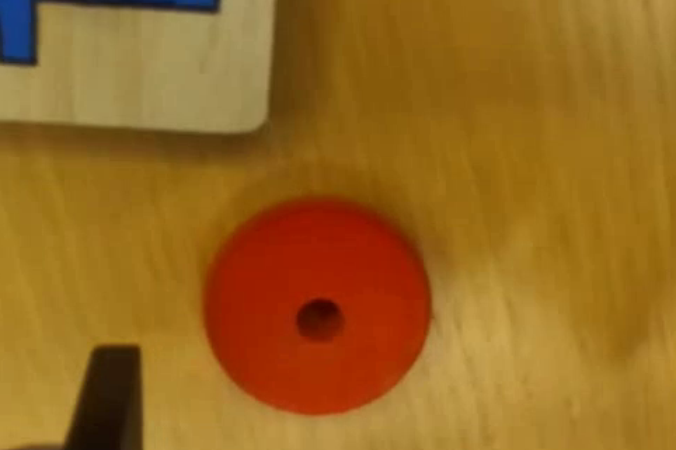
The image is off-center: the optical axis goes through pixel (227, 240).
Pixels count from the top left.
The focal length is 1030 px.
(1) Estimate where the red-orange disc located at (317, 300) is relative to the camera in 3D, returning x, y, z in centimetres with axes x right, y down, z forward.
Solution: [1.5, 1.0, 16.8]
